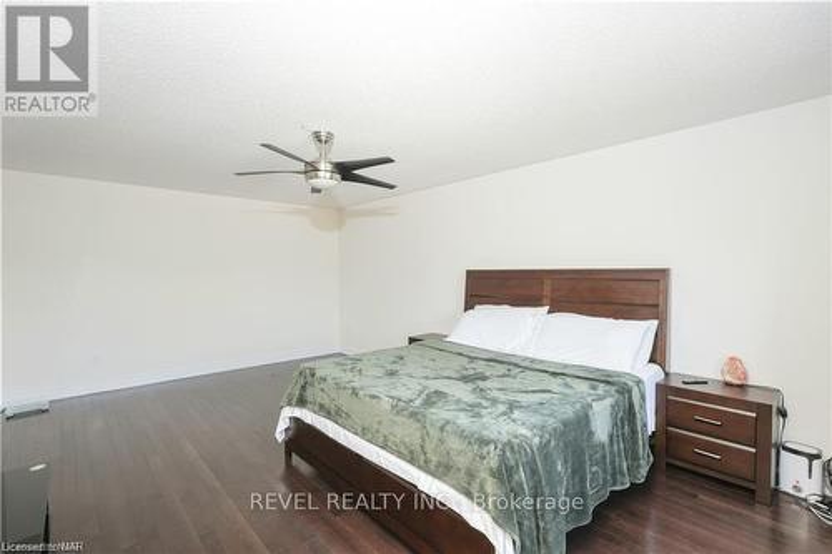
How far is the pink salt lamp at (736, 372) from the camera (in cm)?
264.8
